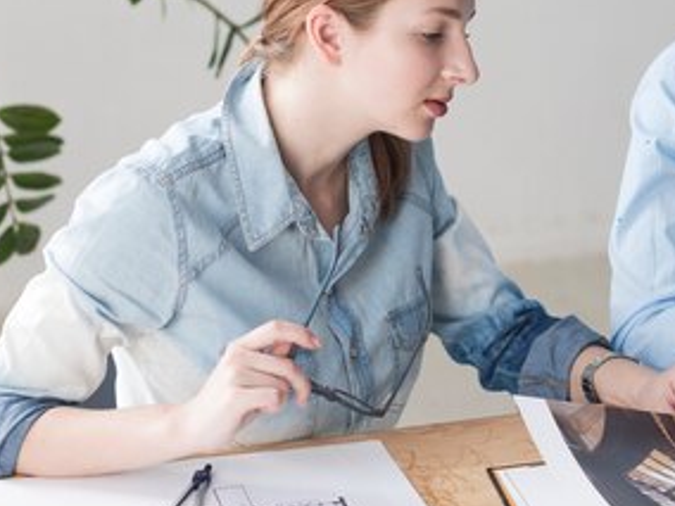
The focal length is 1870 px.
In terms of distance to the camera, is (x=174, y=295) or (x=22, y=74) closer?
(x=174, y=295)

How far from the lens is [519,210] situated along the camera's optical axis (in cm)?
424

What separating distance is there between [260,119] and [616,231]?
0.48m

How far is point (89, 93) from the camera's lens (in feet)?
12.9

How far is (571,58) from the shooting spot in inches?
163

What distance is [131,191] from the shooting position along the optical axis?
1.69 meters

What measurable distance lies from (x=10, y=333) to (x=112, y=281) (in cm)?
10

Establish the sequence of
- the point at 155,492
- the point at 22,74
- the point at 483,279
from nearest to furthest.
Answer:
the point at 155,492 → the point at 483,279 → the point at 22,74

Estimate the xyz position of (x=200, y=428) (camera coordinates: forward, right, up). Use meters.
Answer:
(1.55, -0.11, -0.14)

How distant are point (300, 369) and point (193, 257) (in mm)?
149

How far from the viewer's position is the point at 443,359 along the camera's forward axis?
12.4ft

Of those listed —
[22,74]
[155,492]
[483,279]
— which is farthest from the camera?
[22,74]

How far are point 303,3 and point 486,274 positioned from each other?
1.18 ft

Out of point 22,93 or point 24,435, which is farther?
point 22,93

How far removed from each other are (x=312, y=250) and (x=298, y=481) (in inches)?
10.8

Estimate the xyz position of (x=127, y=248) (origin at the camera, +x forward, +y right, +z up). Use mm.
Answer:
(1678, -186, 4)

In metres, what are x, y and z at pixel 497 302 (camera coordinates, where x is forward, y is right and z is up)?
(1.92, 0.17, -0.05)

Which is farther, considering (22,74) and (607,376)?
(22,74)

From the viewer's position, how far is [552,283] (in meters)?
4.10

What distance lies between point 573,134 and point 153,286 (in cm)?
262

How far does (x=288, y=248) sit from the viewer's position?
1.78m

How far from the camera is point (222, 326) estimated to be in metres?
1.74

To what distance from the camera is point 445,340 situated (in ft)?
6.50
